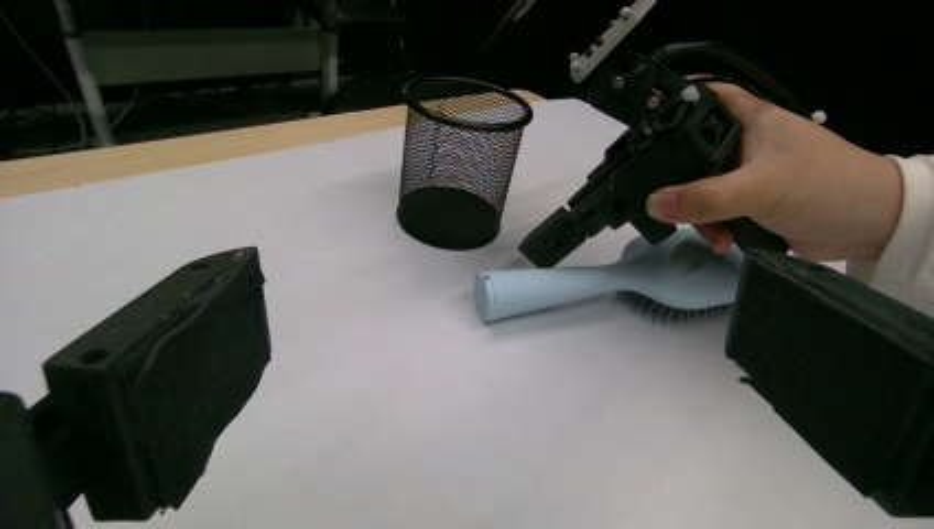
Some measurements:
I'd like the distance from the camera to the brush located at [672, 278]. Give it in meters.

~0.304 meters.

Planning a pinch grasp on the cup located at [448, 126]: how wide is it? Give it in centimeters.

~7.6 centimeters.

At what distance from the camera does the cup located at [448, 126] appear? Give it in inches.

~11.6 inches.

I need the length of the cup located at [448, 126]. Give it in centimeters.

~12.8 centimeters.

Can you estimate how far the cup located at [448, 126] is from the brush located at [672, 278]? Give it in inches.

~6.7 inches.

